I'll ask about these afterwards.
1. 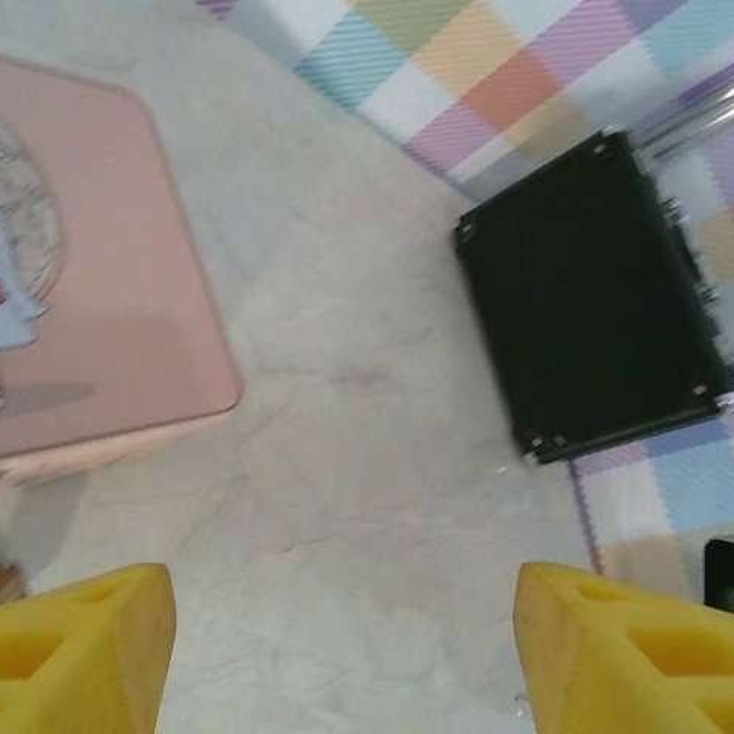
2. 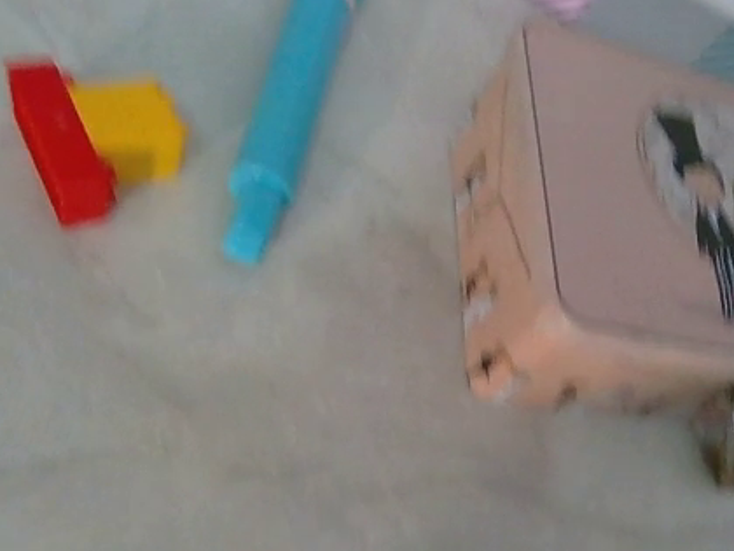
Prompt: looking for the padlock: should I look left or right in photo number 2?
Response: right

